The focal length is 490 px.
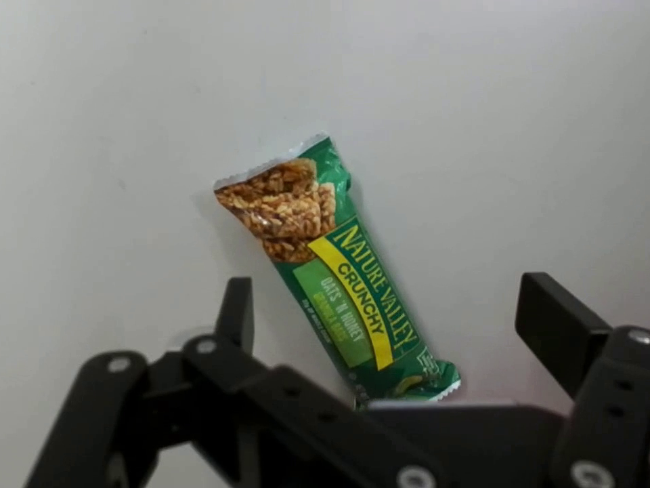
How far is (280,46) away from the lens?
8.23 inches

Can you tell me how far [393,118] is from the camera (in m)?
0.223

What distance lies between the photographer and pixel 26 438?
0.737ft

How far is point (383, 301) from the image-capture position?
0.712 ft

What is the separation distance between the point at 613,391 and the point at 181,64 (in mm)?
188

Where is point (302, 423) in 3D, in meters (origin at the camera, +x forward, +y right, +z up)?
(0.082, -0.004, -0.029)

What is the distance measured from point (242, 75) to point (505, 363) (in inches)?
7.48

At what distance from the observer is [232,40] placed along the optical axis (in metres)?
0.205

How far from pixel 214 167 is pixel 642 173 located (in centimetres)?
20.3

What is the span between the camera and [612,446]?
3.04 inches

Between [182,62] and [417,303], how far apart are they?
0.153 meters

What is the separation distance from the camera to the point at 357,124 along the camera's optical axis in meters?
0.221

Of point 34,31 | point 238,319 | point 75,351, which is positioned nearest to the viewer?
point 238,319

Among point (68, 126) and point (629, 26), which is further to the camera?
point (629, 26)

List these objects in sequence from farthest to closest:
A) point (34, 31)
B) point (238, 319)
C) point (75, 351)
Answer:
point (75, 351), point (34, 31), point (238, 319)

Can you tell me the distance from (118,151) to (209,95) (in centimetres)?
4.6

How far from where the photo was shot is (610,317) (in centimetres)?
26.2

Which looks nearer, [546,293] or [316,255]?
[546,293]

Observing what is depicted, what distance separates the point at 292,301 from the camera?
0.231m

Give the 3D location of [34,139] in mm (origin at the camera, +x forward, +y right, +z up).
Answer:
(200, -123, 44)

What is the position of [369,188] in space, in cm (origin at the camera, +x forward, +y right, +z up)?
(22.8, 2.0, 2.5)

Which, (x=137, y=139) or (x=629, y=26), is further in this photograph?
(x=629, y=26)

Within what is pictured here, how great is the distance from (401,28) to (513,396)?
0.189m
